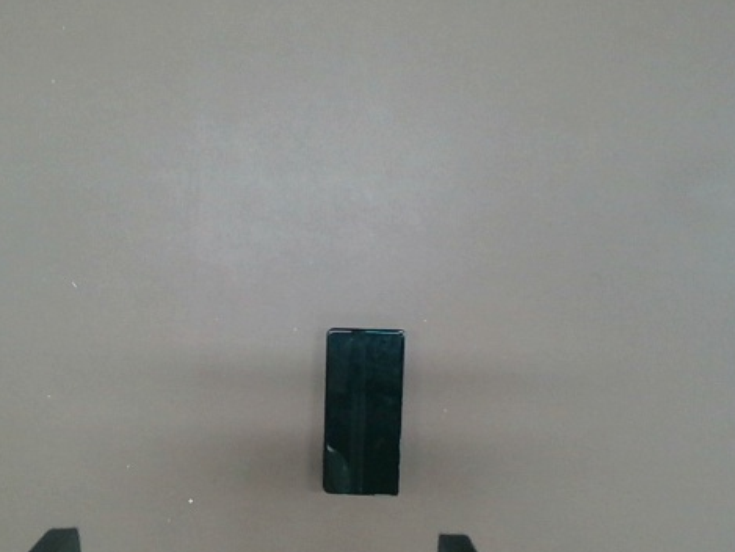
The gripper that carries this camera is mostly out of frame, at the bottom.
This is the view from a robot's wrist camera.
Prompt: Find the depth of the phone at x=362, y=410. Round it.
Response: I'd estimate 56 cm.

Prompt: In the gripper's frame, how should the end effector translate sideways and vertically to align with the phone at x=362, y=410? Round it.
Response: Shift 7 cm to the right and 6 cm down.

